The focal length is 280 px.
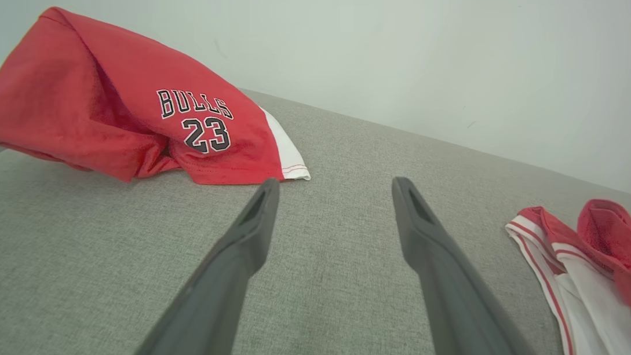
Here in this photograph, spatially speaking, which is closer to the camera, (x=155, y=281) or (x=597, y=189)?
(x=155, y=281)

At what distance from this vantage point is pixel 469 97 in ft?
1.922

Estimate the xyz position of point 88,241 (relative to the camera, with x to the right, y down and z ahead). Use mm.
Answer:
(-161, 46, 202)

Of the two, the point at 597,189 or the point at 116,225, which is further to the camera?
the point at 597,189

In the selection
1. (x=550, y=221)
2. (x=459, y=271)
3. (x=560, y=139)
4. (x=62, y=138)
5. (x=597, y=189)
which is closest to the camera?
(x=459, y=271)

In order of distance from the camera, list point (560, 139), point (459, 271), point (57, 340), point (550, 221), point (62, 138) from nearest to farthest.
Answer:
1. point (459, 271)
2. point (57, 340)
3. point (62, 138)
4. point (550, 221)
5. point (560, 139)

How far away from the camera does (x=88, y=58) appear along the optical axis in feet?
0.703

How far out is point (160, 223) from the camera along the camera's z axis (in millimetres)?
222

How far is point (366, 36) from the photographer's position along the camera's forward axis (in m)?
0.557

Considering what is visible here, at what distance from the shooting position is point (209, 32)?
59.8cm

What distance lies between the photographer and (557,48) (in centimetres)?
51.2

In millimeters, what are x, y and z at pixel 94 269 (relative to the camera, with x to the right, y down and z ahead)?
(-147, 61, 189)

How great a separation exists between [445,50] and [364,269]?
519mm

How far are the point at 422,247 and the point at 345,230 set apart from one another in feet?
0.544

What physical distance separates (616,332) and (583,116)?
0.591 m

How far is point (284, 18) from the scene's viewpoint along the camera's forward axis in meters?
0.563

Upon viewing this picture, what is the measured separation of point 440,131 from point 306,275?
55.3cm

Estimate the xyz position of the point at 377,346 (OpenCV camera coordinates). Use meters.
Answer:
(0.040, 0.110, 0.178)

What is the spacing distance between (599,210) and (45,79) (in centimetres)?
43.6

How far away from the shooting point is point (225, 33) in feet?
1.953

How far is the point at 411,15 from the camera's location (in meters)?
0.526

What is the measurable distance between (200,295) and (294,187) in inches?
8.14

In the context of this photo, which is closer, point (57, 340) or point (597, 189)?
point (57, 340)
